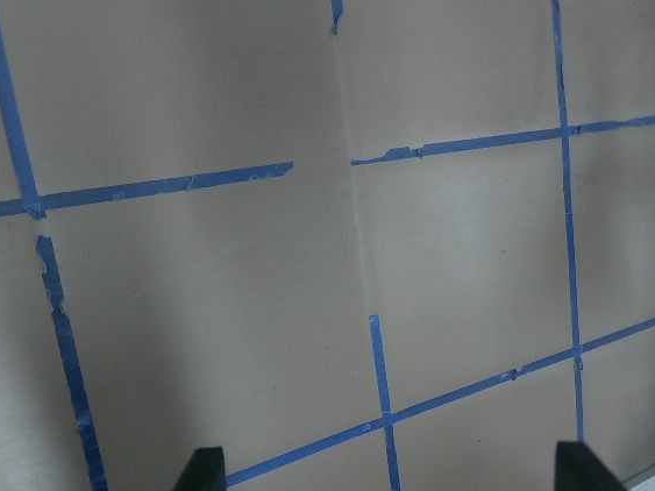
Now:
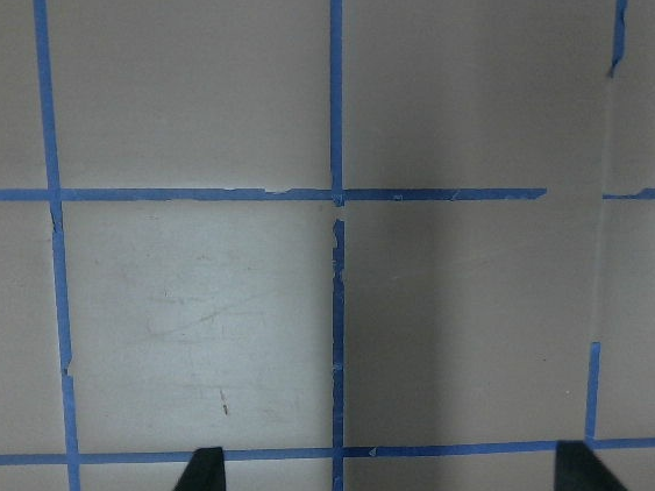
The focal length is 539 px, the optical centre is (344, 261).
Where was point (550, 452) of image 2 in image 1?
[353, 441]
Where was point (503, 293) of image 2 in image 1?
[269, 286]
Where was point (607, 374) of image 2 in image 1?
[390, 344]
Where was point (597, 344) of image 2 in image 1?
[375, 317]
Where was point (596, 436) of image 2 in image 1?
[392, 410]
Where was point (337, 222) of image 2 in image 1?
[41, 240]
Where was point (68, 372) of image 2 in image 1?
out of view
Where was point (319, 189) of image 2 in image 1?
[4, 200]
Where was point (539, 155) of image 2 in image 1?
[276, 126]
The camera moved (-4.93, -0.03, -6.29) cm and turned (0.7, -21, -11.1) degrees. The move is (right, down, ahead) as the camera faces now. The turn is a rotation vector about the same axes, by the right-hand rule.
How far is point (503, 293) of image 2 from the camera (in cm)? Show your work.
Same point in image 1: (269, 286)
Lens distortion: small
With the camera's turn undone = (269, 286) rotated by (-0.7, 21, 11.1) degrees = (464, 297)
Disparity in x = 464 - 503 = -39 px
Pixels from centre = 464 - 344 = 120 px
Depth = (focal length * move right - pixels from centre * move ahead) / disparity = (539 * (-4.93) - 120 * (-6.29)) / (-39) = (-2657.27 - (-754.8)) / (-39) = -1902.47 / (-39) = 48.8 cm
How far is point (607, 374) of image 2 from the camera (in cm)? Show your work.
Same point in image 1: (390, 344)
Lens distortion: small
With the camera's turn undone = (390, 344) rotated by (-0.7, 21, 11.1) degrees = (584, 388)
Disparity in x = 584 - 607 = -23 px
Pixels from centre = 584 - 344 = 240 px
Depth = (focal length * move right - pixels from centre * move ahead) / disparity = (539 * (-4.93) - 240 * (-6.29)) / (-23) = (-2657.27 - (-1509.6)) / (-23) = -1147.67 / (-23) = 49.9 cm
